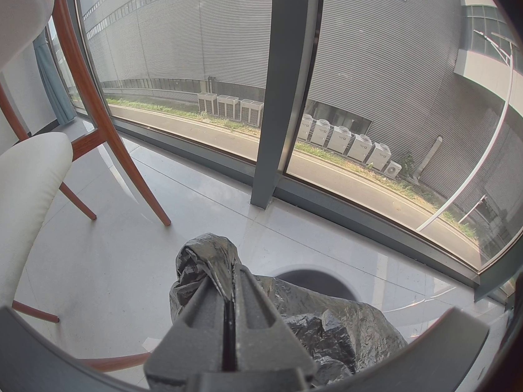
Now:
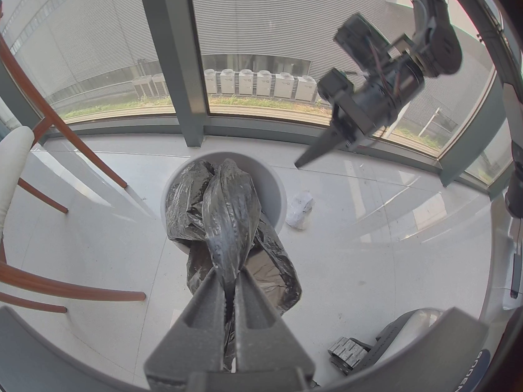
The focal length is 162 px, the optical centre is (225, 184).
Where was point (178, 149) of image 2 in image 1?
[239, 203]
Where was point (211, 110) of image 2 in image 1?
[288, 170]
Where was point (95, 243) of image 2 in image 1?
[114, 274]
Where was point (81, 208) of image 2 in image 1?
[111, 225]
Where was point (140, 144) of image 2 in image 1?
[197, 178]
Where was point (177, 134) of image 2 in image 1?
[243, 184]
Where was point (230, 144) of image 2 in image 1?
[299, 217]
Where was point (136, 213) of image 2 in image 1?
[172, 264]
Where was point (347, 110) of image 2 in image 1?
moved
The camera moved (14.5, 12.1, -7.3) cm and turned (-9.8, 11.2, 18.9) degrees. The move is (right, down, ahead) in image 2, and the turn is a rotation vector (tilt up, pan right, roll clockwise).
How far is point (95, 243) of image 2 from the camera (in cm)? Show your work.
Match in image 1: (114, 274)
Lens distortion: too large to triangulate
Depth: about 47.9 cm
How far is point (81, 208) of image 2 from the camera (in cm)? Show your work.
Match in image 1: (111, 225)
Lens distortion: too large to triangulate
Depth: about 55.6 cm
